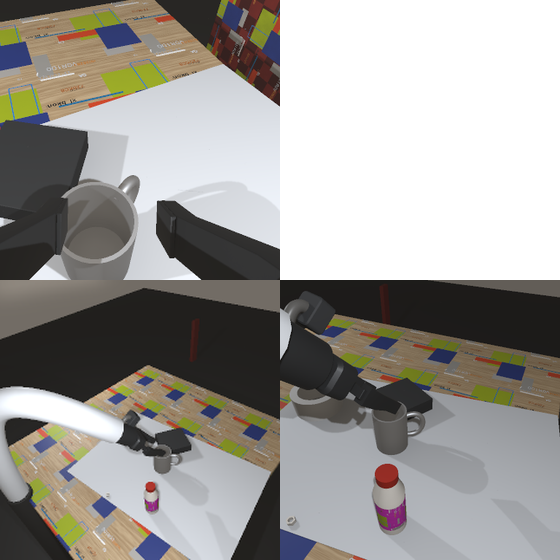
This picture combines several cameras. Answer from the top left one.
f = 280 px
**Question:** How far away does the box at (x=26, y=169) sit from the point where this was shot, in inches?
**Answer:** Roughly 11.4in.

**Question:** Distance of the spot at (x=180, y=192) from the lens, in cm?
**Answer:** About 33.1cm from the camera.

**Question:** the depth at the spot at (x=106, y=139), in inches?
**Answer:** The camera is 14.7in from the spot at (x=106, y=139).

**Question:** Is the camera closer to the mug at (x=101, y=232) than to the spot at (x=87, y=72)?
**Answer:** Yep.

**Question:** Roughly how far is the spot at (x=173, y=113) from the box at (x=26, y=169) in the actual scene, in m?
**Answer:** Best guess: 0.226m.

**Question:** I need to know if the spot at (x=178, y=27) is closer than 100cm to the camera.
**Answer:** Yep.

